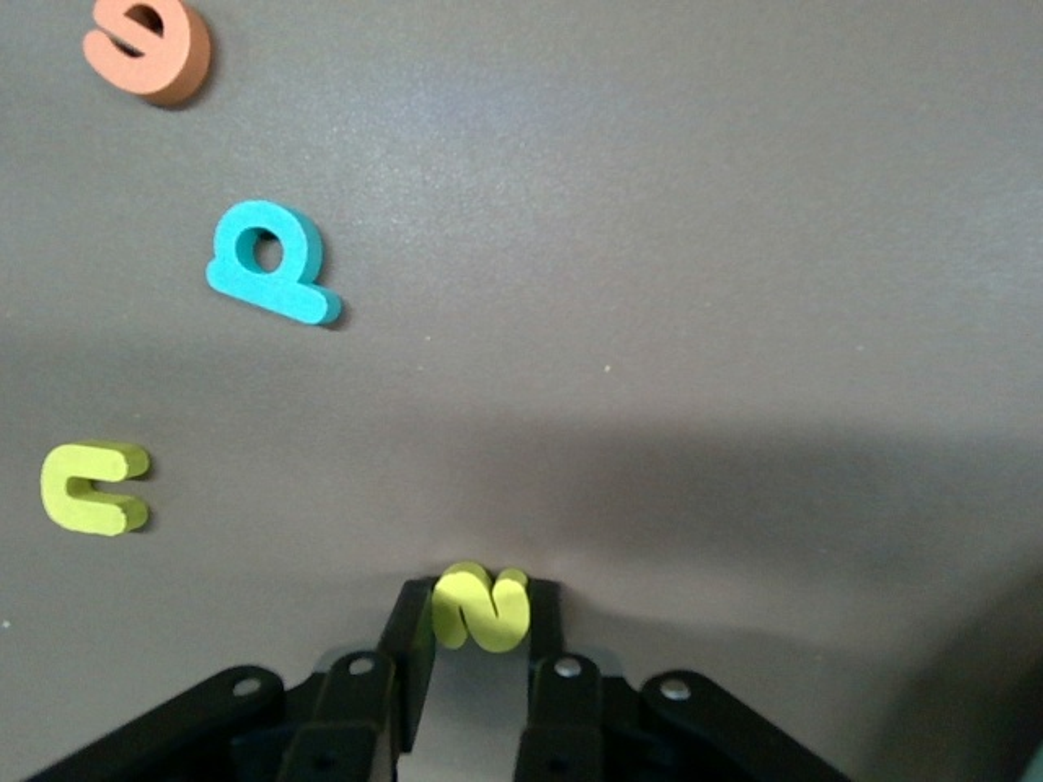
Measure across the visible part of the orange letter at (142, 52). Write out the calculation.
True span ≈ 2.9 cm
Endpoints: (83, 52), (212, 52)
Apparent span = 212 - 83 = 129 px
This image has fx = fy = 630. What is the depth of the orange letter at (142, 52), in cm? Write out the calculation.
Depth = focal length · true span / apparent span = 630 · 2.9 / 129 = 14.2 cm
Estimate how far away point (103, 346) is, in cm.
16.5
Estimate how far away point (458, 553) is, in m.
0.160
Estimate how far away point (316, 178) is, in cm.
15.4
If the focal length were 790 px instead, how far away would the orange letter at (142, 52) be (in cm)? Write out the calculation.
Depth = focal length · true span / apparent span = 790 · 2.9 / 129 = 17.8 cm
